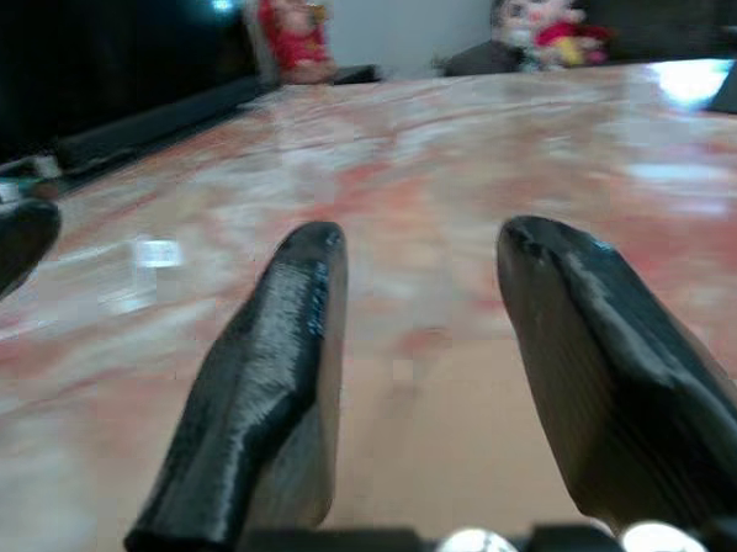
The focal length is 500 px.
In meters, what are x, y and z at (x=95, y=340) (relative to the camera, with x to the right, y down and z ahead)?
(-0.167, 0.040, 0.304)

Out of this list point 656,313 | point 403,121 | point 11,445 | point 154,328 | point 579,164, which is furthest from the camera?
point 403,121

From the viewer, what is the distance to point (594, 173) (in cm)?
39.4

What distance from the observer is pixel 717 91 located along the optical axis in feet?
1.554

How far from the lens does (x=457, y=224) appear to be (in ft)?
1.166

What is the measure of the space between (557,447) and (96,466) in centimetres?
21.2

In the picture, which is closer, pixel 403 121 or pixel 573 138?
pixel 573 138

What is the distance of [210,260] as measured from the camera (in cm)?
37.1

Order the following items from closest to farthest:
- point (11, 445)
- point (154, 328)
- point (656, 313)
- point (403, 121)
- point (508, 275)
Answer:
point (656, 313), point (508, 275), point (11, 445), point (154, 328), point (403, 121)

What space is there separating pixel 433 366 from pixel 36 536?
173 millimetres

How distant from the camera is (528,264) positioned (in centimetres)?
8.1

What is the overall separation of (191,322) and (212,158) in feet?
1.267

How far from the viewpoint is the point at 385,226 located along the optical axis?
0.373 meters

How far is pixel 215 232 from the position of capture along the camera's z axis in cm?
41.6

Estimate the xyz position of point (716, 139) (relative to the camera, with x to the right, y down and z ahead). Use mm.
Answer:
(291, -114, 414)

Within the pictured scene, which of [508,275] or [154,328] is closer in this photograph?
[508,275]

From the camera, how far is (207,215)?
1.499 ft

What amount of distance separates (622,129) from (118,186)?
0.561 meters

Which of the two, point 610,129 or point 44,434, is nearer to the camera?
point 44,434

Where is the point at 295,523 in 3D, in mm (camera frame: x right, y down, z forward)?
(-10, 33, 66)

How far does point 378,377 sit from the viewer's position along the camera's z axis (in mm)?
232

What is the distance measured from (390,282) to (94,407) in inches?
6.75

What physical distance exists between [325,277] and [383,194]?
363mm
